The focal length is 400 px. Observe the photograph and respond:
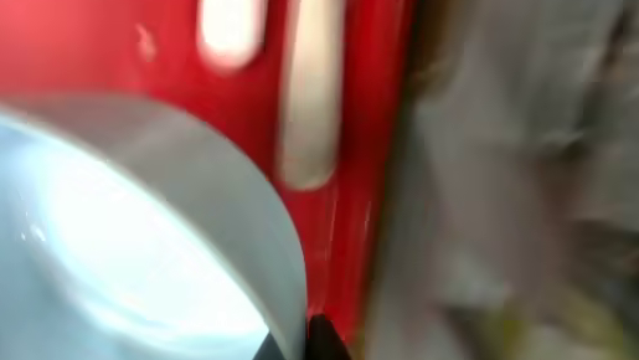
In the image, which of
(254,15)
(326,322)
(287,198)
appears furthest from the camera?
(287,198)

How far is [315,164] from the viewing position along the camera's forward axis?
162 mm

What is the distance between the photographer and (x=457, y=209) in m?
0.14

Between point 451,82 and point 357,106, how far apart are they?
0.114 feet

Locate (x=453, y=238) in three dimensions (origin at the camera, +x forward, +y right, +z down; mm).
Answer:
(146, 48, 21)

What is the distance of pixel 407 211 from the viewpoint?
0.557 feet

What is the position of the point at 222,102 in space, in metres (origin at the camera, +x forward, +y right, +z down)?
(0.155, -0.038, -0.030)

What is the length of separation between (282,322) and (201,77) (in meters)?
0.11

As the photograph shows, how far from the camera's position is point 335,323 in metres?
0.20

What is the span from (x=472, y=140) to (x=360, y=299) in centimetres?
10.1

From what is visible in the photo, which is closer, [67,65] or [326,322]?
[326,322]

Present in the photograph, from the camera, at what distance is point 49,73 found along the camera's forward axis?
0.474 feet

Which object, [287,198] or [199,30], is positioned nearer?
[199,30]

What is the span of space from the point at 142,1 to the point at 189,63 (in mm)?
25

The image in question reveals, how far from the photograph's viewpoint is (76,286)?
0.379 feet

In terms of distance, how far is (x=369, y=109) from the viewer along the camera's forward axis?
157mm

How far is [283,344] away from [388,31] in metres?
0.11

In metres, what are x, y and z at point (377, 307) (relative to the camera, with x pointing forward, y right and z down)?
(0.202, 0.029, 0.064)

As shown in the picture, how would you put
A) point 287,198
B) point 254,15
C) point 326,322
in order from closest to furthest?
point 326,322 < point 254,15 < point 287,198

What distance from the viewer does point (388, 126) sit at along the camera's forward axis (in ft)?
0.53

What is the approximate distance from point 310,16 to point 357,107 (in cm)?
3.8

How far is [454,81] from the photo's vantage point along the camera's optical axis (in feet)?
0.46
